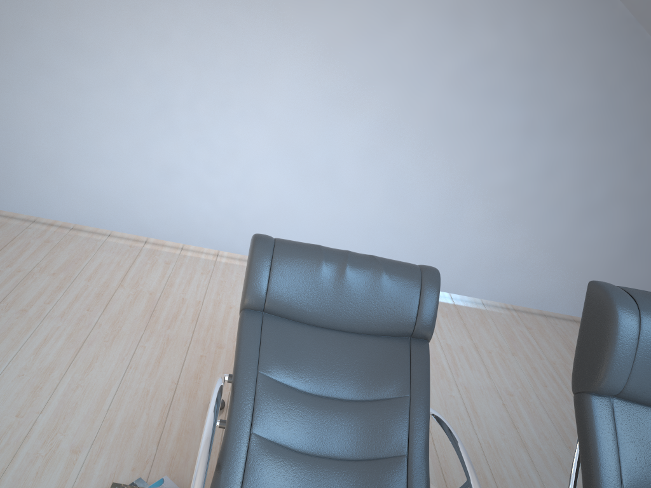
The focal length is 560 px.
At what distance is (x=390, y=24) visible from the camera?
3404 mm

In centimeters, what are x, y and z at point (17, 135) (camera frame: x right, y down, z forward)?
(-196, -69, 359)

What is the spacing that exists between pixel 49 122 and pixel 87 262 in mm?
923

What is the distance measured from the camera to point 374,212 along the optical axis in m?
3.90

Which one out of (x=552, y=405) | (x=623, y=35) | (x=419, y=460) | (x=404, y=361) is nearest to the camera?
(x=419, y=460)

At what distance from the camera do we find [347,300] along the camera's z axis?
6.82ft

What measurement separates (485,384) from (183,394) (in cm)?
172

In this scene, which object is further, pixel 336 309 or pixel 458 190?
pixel 458 190

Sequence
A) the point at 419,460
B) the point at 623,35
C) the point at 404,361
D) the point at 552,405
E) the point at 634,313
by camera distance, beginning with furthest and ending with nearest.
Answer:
1. the point at 623,35
2. the point at 552,405
3. the point at 404,361
4. the point at 419,460
5. the point at 634,313

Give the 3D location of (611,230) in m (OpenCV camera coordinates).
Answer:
(2.04, -0.09, 4.03)

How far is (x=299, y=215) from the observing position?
12.7 feet

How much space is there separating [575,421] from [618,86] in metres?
2.11

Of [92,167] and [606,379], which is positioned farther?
[92,167]

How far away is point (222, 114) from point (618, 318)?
8.95 ft

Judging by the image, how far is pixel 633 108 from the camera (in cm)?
367

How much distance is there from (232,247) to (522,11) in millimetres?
2396

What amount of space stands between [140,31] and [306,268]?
2.15 meters

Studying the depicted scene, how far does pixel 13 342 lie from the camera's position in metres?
2.68

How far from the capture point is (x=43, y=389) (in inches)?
96.7

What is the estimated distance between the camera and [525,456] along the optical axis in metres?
2.77

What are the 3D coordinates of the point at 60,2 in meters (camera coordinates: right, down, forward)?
(-1.55, -1.41, 3.28)

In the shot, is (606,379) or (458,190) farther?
(458,190)

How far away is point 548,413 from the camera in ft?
10.3
